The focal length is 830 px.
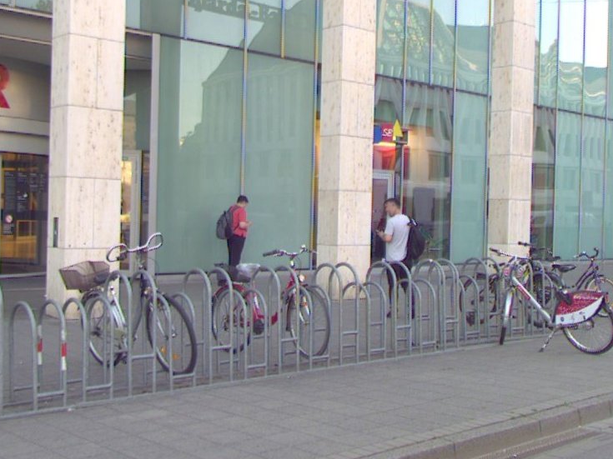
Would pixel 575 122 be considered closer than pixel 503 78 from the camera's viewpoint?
No

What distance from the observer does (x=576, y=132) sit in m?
25.6

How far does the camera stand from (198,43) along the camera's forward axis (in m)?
16.0

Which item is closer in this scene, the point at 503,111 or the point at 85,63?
the point at 85,63

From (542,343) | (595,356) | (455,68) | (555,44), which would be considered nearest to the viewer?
(595,356)

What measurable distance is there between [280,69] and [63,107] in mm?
7461

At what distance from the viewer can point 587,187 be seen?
26095mm

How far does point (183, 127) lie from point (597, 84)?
15.8 metres

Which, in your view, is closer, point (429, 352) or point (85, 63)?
point (429, 352)

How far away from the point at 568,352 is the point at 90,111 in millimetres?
6560

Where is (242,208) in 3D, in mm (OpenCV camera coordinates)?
(-1250, -389, 15900)

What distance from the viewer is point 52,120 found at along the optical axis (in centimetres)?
1093

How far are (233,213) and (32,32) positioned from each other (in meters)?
4.83

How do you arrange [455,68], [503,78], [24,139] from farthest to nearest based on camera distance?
[455,68]
[503,78]
[24,139]

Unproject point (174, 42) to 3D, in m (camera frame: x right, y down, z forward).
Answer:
(-2.53, -3.44, 15.61)

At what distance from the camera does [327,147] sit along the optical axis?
14.4 metres

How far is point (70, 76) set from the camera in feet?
34.9

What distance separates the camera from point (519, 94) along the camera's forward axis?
17686 millimetres

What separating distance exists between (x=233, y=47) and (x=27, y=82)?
4.11 metres

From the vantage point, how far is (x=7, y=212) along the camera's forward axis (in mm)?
15974

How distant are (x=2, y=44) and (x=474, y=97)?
12.5 meters

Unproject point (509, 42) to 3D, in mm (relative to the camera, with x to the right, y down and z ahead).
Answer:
(4242, -3813, 17697)

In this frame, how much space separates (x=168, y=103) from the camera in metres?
15.6
